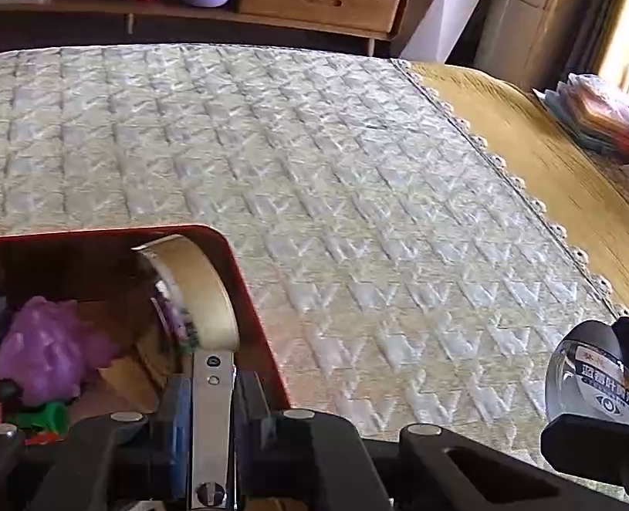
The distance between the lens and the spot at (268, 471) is four inches.
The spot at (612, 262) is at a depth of nineteen inches.
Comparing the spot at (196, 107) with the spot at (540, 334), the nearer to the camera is the spot at (540, 334).
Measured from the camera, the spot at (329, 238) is sixteen inches away.
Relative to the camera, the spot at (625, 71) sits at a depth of sixty-five inches.
